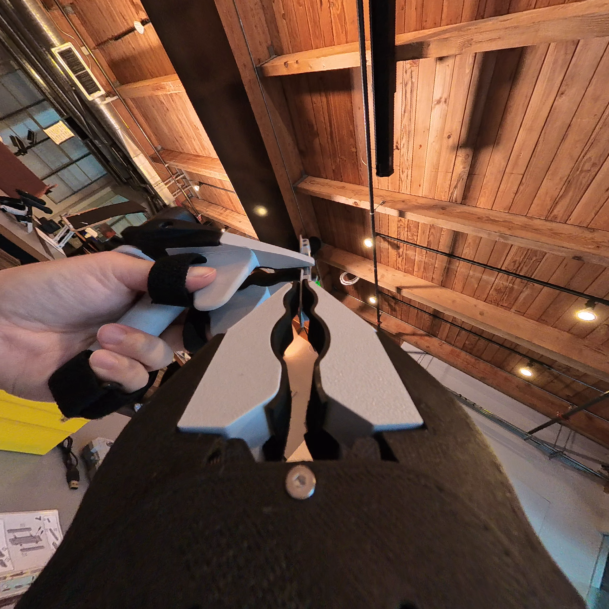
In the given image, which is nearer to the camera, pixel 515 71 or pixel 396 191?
pixel 515 71

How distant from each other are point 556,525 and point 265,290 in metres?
5.12

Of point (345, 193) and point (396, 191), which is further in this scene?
point (345, 193)

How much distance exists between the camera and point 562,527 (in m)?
3.14

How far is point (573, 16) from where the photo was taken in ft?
3.98

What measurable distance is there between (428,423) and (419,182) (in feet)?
9.98

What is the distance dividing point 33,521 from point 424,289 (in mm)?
3690

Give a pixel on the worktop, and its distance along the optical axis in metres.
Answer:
(26, 487), 0.373 metres

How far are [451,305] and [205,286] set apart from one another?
3566 mm

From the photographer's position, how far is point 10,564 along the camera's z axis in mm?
286

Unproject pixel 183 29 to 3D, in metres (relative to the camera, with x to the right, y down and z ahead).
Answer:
(-0.972, -2.218, 2.057)

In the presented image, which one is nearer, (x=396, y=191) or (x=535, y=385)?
(x=396, y=191)

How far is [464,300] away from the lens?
317.7 cm

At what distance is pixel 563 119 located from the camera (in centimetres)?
165.0

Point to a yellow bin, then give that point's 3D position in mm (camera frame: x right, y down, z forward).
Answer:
[26,425], at (-427, 185, 392)

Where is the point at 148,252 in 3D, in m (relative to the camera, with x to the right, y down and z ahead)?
(-0.107, -0.036, 0.176)

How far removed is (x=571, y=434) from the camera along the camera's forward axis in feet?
11.66

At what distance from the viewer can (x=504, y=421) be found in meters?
3.66

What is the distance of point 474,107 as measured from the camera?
1.89m
